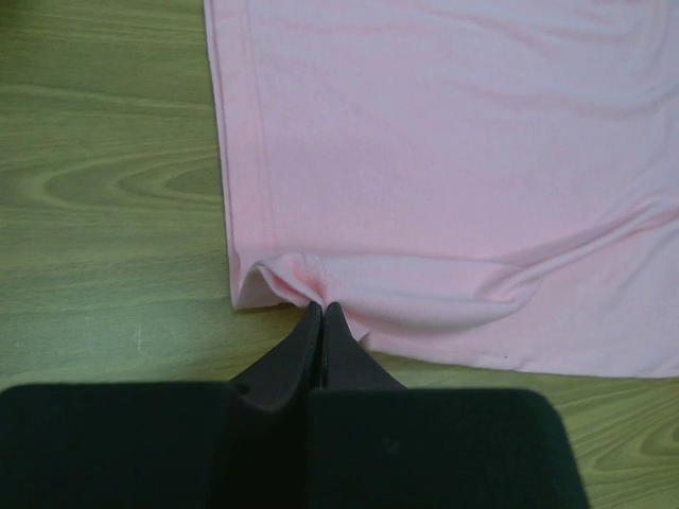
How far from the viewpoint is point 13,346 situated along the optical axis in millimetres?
188

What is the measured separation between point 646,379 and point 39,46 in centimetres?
45.1

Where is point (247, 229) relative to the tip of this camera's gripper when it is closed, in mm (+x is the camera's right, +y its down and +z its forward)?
(-47, -36, 87)

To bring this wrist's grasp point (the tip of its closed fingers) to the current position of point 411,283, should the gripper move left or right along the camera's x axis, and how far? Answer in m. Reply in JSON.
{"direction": "right", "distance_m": 0.049}

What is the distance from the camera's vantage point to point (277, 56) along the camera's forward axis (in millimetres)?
269

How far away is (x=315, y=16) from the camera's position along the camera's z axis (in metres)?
0.286

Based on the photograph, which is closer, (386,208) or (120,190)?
(120,190)

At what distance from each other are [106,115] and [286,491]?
232 millimetres

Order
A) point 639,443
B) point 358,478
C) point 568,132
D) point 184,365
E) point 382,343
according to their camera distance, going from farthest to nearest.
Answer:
point 568,132, point 639,443, point 382,343, point 184,365, point 358,478

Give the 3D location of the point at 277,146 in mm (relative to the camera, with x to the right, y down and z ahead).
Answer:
(-40, -69, 254)

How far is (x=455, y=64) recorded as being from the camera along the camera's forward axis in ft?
1.046

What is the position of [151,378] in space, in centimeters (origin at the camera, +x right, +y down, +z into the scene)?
(-9.4, 5.8, 20.4)

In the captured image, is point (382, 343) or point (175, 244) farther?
point (382, 343)

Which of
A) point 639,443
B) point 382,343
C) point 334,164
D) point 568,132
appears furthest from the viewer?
point 568,132

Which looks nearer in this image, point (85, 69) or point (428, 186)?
point (85, 69)

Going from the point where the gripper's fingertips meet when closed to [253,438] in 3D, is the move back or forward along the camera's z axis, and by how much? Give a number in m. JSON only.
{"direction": "back", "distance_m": 0.103}

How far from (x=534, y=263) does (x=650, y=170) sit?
0.569 feet

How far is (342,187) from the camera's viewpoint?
0.262 metres

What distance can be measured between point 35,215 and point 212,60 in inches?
5.25

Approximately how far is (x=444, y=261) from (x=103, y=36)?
0.243 metres

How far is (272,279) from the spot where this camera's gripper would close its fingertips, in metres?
0.049

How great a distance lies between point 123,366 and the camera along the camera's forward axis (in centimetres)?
20.1

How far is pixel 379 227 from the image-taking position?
0.264 metres

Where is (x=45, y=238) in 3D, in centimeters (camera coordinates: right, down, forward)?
(-14.6, -1.1, 20.2)

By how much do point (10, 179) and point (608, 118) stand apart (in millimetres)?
439

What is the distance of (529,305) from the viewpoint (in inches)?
11.33

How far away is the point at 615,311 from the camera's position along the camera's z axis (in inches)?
12.33
